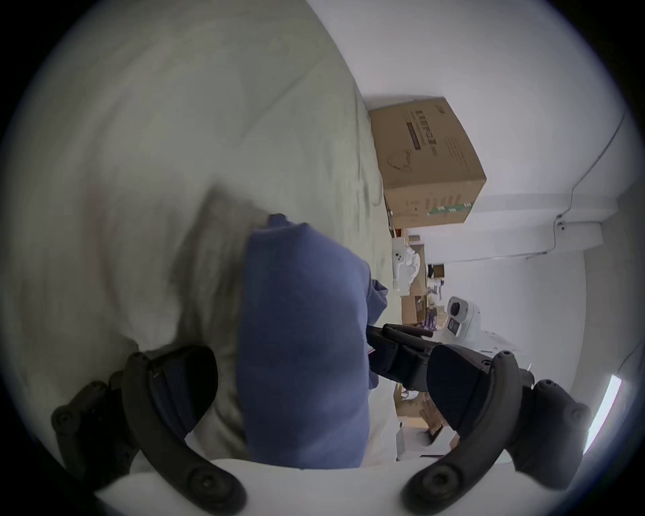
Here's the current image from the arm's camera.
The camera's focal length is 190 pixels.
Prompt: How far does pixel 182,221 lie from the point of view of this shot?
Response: 6.6 centimeters

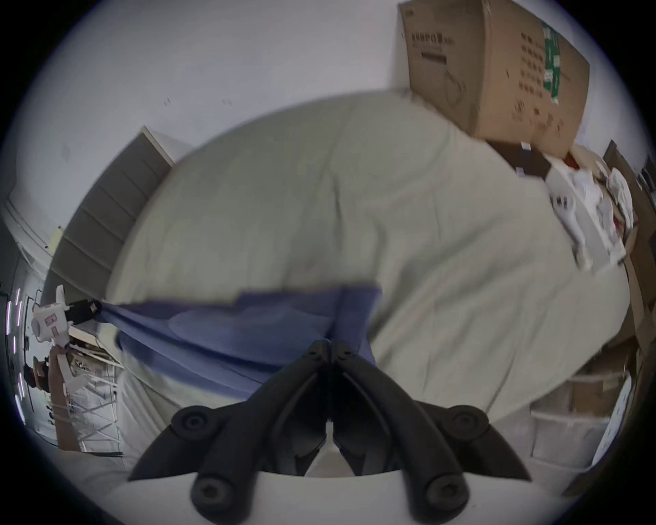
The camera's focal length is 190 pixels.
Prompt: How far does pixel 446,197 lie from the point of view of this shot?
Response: 29.0 centimeters

